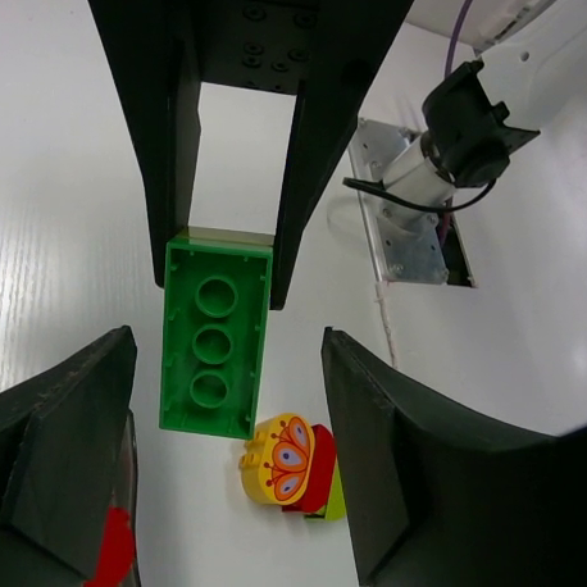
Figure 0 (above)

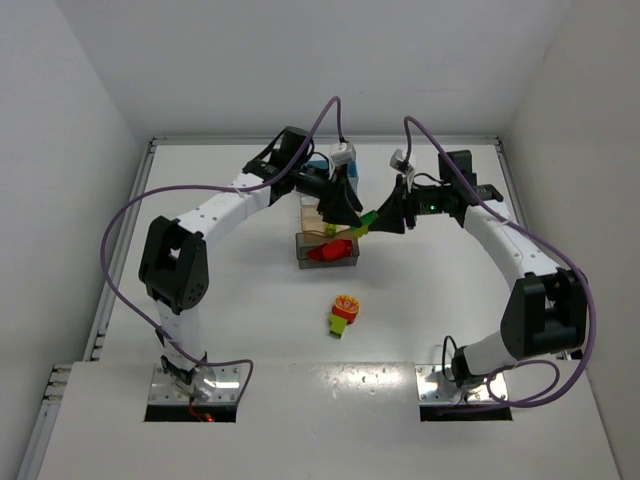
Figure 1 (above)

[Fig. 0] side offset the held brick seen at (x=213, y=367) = left 0.2 inches
